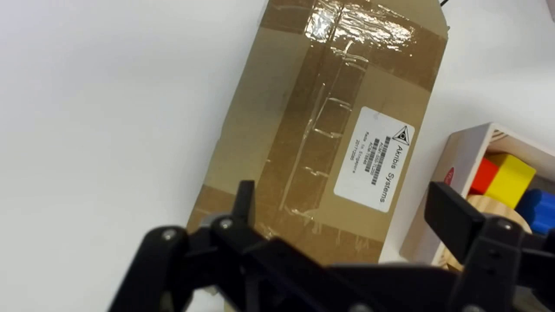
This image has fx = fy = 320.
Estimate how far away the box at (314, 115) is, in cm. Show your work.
Real size ≈ 15.8 cm
Edge pixels: (236, 91), (412, 146)
Apparent size = √((412 − 236)² + (146 − 91)²) = 184 px
Depth = focal length × real size / apparent size = 320 × 15.8 / 184 = 27.5 cm
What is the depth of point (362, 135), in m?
0.267
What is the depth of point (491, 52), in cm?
32.5
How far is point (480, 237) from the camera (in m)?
0.101
